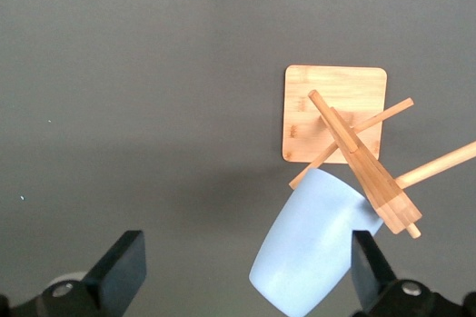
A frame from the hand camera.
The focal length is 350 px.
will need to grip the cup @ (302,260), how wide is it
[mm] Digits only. 68
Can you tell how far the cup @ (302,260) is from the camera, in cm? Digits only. 27
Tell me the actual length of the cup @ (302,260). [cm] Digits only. 11
